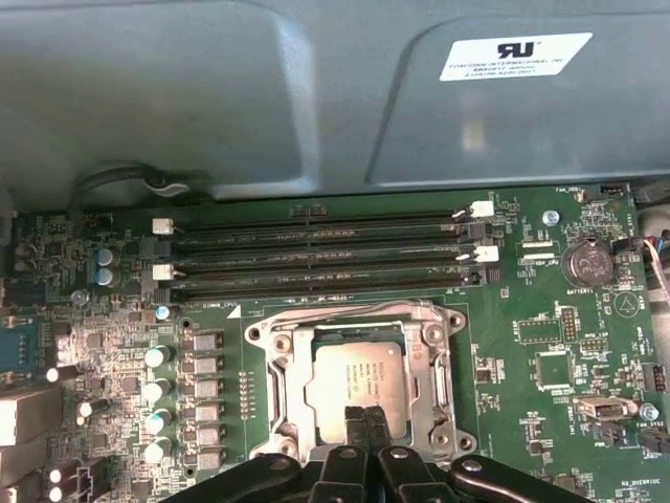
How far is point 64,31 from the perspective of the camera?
0.276ft

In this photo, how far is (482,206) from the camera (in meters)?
0.185

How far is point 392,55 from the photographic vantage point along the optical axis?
9.3cm

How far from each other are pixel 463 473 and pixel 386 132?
10.1 cm

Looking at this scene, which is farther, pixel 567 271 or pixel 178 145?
pixel 567 271

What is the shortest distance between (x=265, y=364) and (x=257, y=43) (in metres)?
0.140

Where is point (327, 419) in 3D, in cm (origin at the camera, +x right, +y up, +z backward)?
(-0.4, -7.2, -18.3)

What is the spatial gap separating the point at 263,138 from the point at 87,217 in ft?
0.369

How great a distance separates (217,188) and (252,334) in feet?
0.232

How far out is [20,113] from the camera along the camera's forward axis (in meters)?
0.114

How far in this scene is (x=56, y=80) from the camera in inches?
3.98

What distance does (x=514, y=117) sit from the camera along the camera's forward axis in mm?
130

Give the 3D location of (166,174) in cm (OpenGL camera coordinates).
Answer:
(-7.1, 3.4, -17.3)

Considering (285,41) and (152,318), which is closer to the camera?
(285,41)

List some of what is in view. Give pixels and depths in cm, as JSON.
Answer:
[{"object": "cpu cover", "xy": [274, 362], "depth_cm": 18.8}, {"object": "grey case wall", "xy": [263, 94], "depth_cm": 11.4}, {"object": "green motherboard", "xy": [544, 367], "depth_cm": 19.4}, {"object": "coin battery", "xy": [586, 261], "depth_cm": 19.4}]

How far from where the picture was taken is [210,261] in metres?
0.195

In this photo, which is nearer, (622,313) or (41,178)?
(41,178)

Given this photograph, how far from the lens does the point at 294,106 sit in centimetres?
11.9
